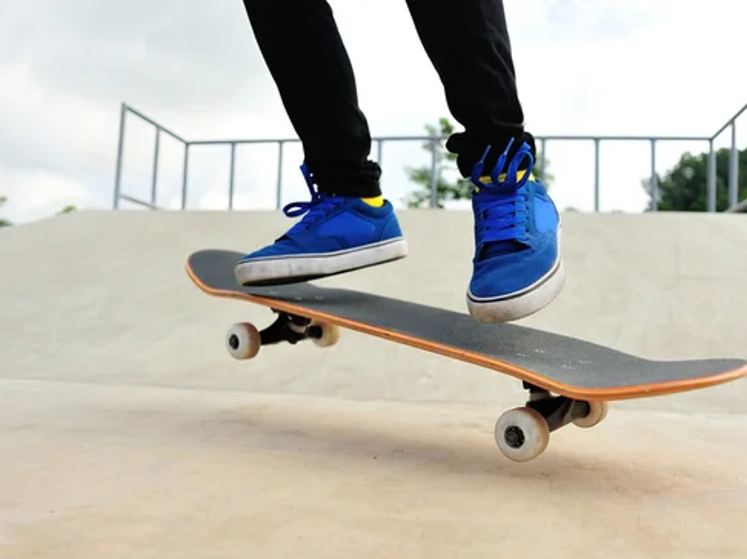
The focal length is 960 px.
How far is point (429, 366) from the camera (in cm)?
213.6
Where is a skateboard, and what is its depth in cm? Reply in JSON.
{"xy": [463, 338], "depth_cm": 127.8}
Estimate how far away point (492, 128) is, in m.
1.20
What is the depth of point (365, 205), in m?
1.36
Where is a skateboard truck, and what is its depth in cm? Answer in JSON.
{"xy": [278, 334], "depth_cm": 148.8}
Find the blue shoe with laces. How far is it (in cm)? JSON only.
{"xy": [514, 243], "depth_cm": 119.7}
